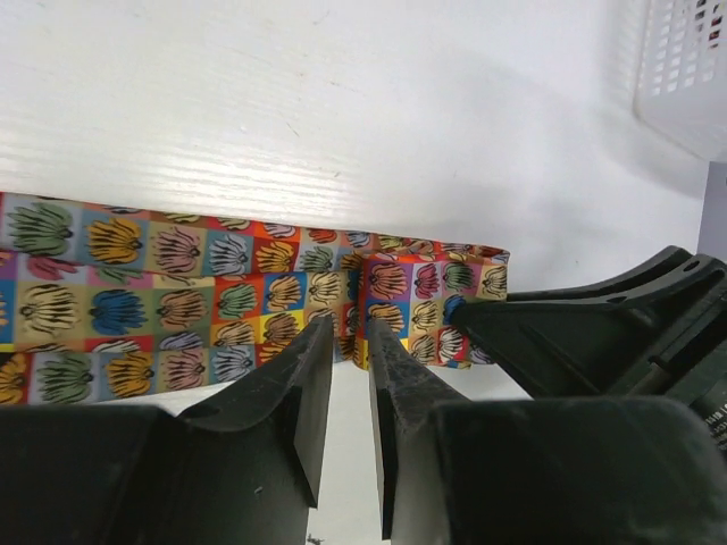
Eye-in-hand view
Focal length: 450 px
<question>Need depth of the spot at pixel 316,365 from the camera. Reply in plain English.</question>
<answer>Maybe 113 millimetres.</answer>
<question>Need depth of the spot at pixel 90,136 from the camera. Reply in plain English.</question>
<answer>Maybe 160 millimetres.</answer>
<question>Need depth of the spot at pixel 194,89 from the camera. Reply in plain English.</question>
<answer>Maybe 179 millimetres.</answer>
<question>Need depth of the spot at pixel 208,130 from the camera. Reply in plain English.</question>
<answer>Maybe 185 millimetres.</answer>
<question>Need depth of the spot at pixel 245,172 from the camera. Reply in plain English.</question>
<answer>Maybe 196 millimetres.</answer>
